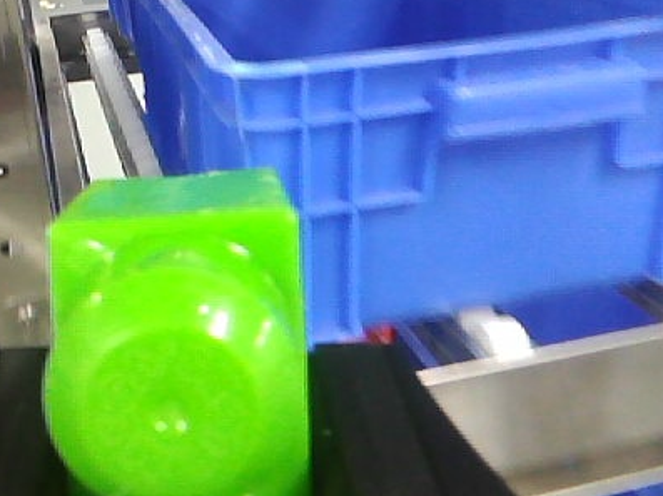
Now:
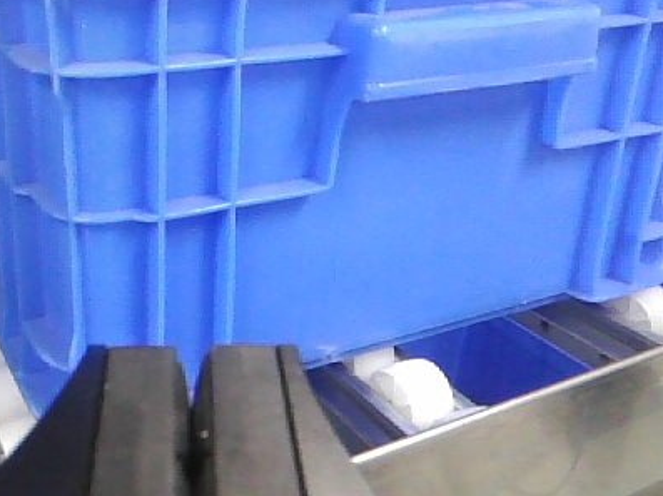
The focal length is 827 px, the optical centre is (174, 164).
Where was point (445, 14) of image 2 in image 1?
[511, 80]
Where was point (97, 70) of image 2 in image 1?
[265, 127]
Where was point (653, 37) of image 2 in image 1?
out of view
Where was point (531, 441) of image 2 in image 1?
[571, 378]
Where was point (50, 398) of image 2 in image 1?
hidden
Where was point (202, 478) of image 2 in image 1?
on the gripper
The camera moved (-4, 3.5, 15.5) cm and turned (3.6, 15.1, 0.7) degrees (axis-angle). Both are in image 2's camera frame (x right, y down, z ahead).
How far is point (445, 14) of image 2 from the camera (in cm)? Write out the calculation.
Match in image 1: (511, 80)
Lens distortion: small
Without the rotation = (511, 80) rotated by (-3.6, -15.1, -0.7) degrees = (275, 134)
Parallax in x = 275 - 445 = -170 px
Pixels from centre = 275 - 174 = 101 px
Depth = (focal length * move right - pixels from centre * move ahead) / parallax = (827 * (-4) - 101 * 15.5) / (-170) = (-3308 - 1565.5) / (-170) = -4873.5 / (-170) = 28.7 cm
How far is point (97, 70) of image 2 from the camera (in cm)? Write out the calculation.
Match in image 1: (265, 127)
Lens distortion: small
Without the rotation = (265, 127) rotated by (-3.6, -15.1, -0.7) degrees = (45, 179)
Parallax in y = 179 - 70 = 109 px
Pixels from centre = 179 - 164 = 15 px
Depth = (focal length * move down - pixels from centre * move ahead) / parallax = (827 * 3.5 - 15 * 15.5) / 109 = (2894.5 - 232.5) / 109 = 2662 / 109 = 24.4 cm
